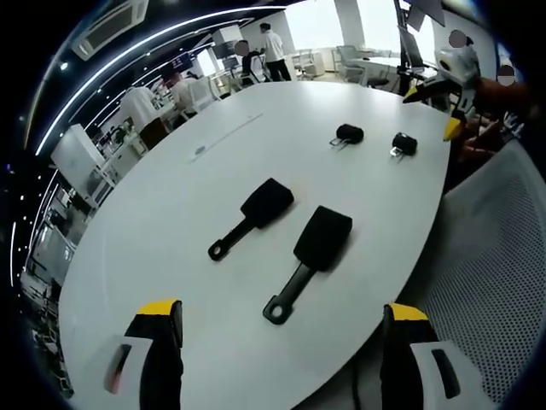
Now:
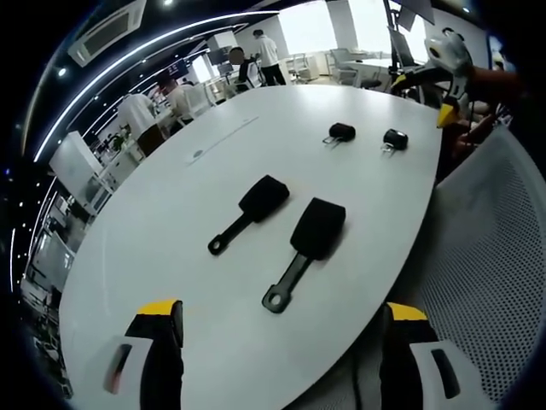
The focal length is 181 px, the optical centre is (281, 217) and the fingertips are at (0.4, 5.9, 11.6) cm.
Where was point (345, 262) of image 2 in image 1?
[349, 274]
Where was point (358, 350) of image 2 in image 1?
[359, 361]
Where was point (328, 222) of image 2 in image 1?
[334, 232]
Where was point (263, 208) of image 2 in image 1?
[266, 214]
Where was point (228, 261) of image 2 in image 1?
[229, 268]
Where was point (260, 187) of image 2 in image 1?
[263, 191]
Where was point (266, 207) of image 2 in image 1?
[269, 213]
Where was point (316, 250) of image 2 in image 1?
[319, 261]
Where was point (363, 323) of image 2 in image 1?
[364, 335]
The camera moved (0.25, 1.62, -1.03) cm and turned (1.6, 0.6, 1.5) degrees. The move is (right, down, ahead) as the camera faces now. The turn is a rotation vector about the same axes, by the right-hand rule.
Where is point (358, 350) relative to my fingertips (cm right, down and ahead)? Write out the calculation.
In image 1: (359, 361)
Lens distortion: too large to triangulate
Depth by eye: about 14.7 cm
Right of the camera: about 8.6 cm
Down from the camera: about 14.7 cm
Offset = (right, down, depth) - fingertips = (8.6, 14.7, 14.7) - (0.4, 5.9, 11.6) = (8.2, 8.8, 3.1) cm
Would the fingertips close on that exact spot? no
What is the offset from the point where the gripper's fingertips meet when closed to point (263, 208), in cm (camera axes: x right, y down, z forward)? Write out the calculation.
In image 1: (266, 214)
Lens distortion: small
With the camera's turn undone = (266, 214) rotated by (-1.6, -0.6, -1.5) degrees = (264, 219)
Parallax in y = 219 - 208 = 11 px
Pixels from centre = 219 - 217 = 2 px
Depth = (focal length * move down - pixels from centre * move ahead) / parallax = (181 * 1.62 - 2 * (-1.03)) / 11 = (293.22 - (-2.06)) / 11 = 295.28 / 11 = 26.8 cm
Right of the camera = (x - centre x) * depth / focal length = (263 - 281) * 26.8 / 181 = -2.7 cm
Down from the camera = (y - centre y) * depth / focal length = (208 - 217) * 26.8 / 181 = -1.3 cm
Offset = (right, down, depth) - fingertips = (-2.7, -1.3, 26.8) - (0.4, 5.9, 11.6) = (-3.1, -7.2, 15.2) cm
Would the fingertips close on that exact spot? no
